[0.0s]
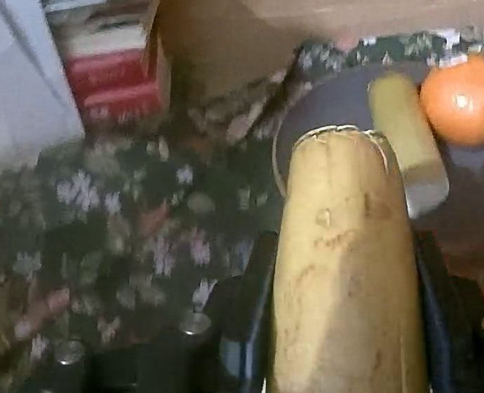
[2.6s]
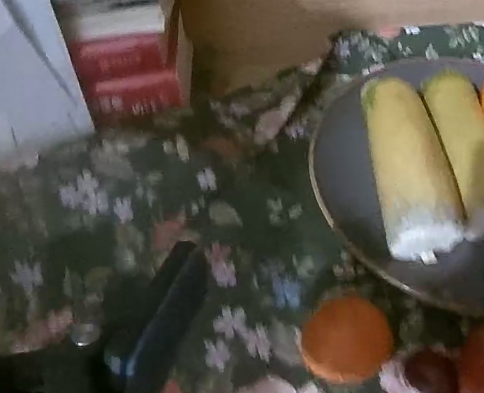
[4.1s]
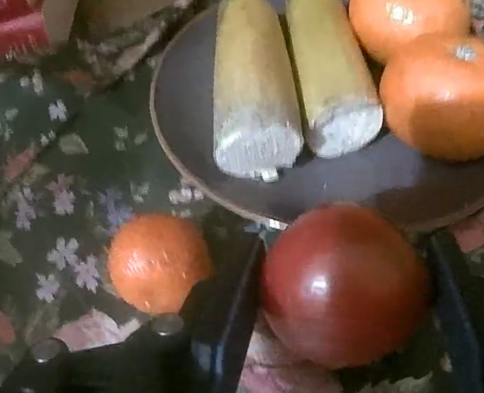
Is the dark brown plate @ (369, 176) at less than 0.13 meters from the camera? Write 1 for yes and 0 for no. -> 0
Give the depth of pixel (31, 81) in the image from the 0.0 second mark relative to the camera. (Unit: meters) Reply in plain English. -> Measured from the camera, pixel (31, 81) in the image from the 0.0 second mark is 0.257 meters away.
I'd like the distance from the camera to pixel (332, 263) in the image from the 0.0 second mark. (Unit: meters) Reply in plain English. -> The camera sees pixel (332, 263) in the image from the 0.0 second mark at a depth of 0.087 meters.
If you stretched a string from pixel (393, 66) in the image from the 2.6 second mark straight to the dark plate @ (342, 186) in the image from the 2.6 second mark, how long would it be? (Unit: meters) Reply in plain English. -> Pixel (393, 66) in the image from the 2.6 second mark and the dark plate @ (342, 186) in the image from the 2.6 second mark sit about 0.108 meters from each other.
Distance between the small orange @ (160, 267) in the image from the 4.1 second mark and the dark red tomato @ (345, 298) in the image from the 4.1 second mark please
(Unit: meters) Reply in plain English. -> The segment joining the small orange @ (160, 267) in the image from the 4.1 second mark and the dark red tomato @ (345, 298) in the image from the 4.1 second mark has a length of 0.068 meters.
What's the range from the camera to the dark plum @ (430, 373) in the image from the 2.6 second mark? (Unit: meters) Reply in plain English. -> The distance from the camera to the dark plum @ (430, 373) in the image from the 2.6 second mark is 0.165 meters.
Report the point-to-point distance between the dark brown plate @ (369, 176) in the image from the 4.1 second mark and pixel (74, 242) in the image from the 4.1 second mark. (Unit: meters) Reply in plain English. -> Measured in 3D, the distance from the dark brown plate @ (369, 176) in the image from the 4.1 second mark to pixel (74, 242) in the image from the 4.1 second mark is 0.135 meters.
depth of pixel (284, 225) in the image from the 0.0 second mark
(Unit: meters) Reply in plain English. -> From the lens, pixel (284, 225) in the image from the 0.0 second mark is about 0.105 meters away.
